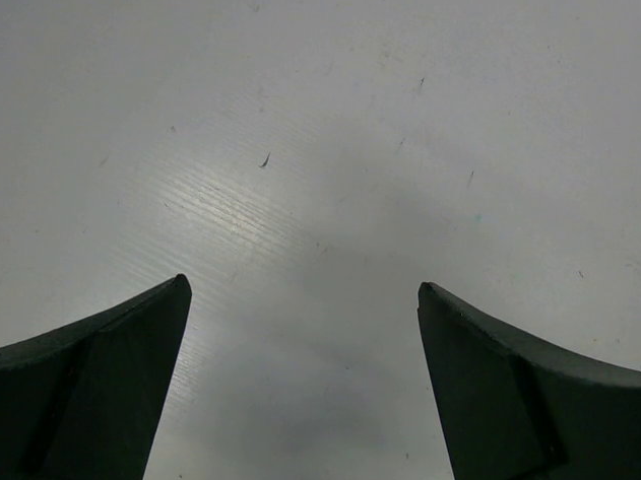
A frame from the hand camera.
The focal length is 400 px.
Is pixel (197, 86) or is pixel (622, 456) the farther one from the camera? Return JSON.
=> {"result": "pixel (197, 86)"}
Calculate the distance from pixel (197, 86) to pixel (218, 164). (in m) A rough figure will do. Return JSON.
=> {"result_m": 0.06}
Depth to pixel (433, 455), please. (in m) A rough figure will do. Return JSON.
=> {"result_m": 0.30}
